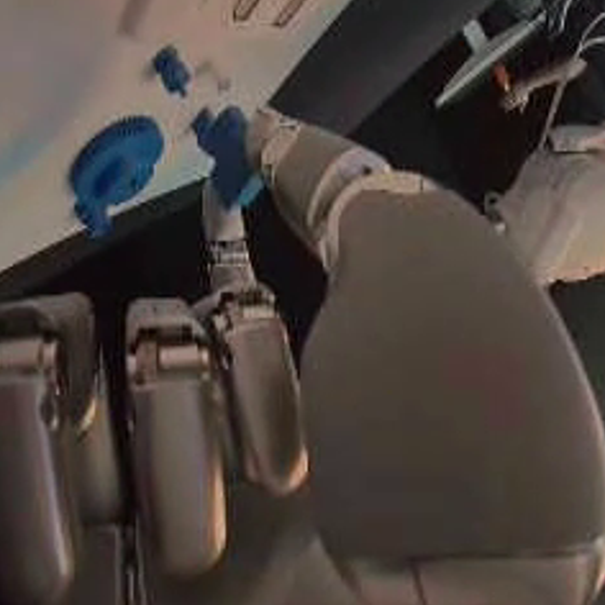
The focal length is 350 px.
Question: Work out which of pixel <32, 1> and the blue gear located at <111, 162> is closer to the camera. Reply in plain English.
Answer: Of pixel <32, 1> and the blue gear located at <111, 162>, the lower depth value goes to pixel <32, 1>.

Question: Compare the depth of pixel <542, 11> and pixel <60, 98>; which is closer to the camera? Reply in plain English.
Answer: In this photo, of pixel <542, 11> and pixel <60, 98>, the one closer to the camera is pixel <60, 98>.

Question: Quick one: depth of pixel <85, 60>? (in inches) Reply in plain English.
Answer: The distance from the camera to pixel <85, 60> comes out to 4.4 in.

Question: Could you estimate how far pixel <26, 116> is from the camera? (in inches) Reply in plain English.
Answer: Seen from the camera, pixel <26, 116> lies at a depth of 4.3 in.

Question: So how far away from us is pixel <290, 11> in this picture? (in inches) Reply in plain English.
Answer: Relative to the camera, pixel <290, 11> sits at a depth of 6.8 in.

